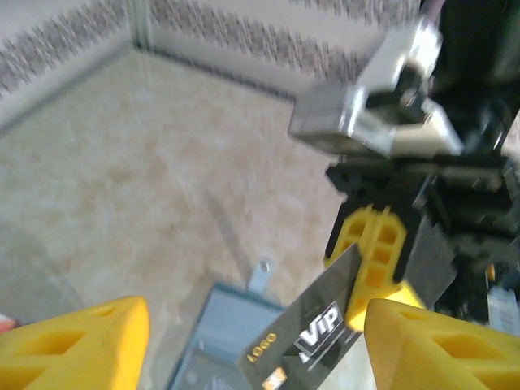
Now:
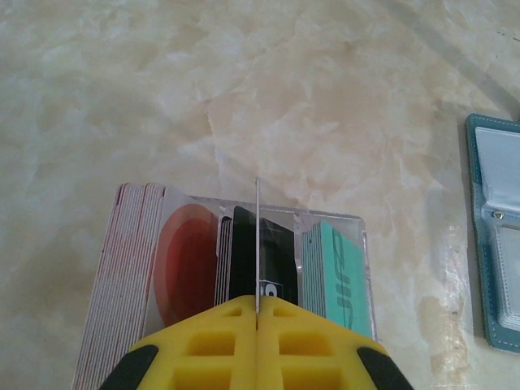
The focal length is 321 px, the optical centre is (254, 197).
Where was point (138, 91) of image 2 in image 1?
[39, 240]
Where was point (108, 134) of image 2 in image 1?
[11, 264]
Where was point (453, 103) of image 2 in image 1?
[215, 272]
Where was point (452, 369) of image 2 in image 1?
out of view
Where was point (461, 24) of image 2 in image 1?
[248, 220]
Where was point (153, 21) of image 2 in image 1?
[67, 196]
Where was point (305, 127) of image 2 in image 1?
[120, 275]
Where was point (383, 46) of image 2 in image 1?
[192, 229]
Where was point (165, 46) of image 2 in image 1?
[67, 214]
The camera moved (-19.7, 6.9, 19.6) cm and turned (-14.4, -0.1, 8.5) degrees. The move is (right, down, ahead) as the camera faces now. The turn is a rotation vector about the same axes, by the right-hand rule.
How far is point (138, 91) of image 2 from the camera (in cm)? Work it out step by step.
Match in image 1: (39, 240)
Lens distortion: small
Corrected for the turn = (39, 240) rotated by (14.4, 0.1, -8.5) degrees = (45, 190)
Shift in y = 190 − 91 = 99 px
Pixels from centre = 190 − 197 = -7 px
Depth = (focal length × move down − pixels from centre × move ahead) ÷ shift = (321 × 6.9 − (-7) × 19.6) ÷ 99 = (2214.9 − (-137.2)) ÷ 99 = 2352.1 ÷ 99 = 23.8 cm
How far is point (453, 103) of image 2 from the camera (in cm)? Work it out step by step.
Match in image 1: (215, 272)
Lens distortion: small
Corrected for the turn = (215, 272) rotated by (14.4, 0.1, -8.5) degrees = (222, 195)
Shift in x = 222 − 453 = -231 px
Pixels from centre = 222 − 254 = -32 px
Depth = (focal length × move right − pixels from centre × move ahead) ÷ shift = (321 × (-19.7) − (-32) × 19.6) ÷ (-231) = (-6323.7 − (-627.2)) ÷ (-231) = -5696.5 ÷ (-231) = 24.7 cm
